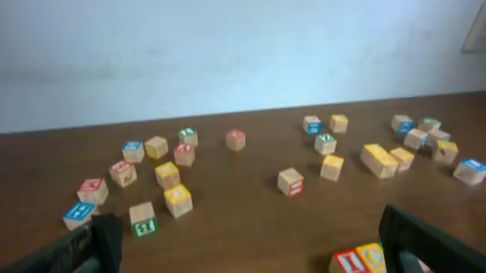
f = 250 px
### Looking at a see-through print of this image from the printed side, is the wooden cube located at column 156, row 145 to the left or right of the block located at column 291, row 179?
Left

### Suppose the block located at column 291, row 179 and the wooden cube located at column 156, row 145 swapped positions. From the camera's view, which side of the block located at column 291, row 179 would the wooden cube located at column 156, row 145 sit on, right or left?
Right

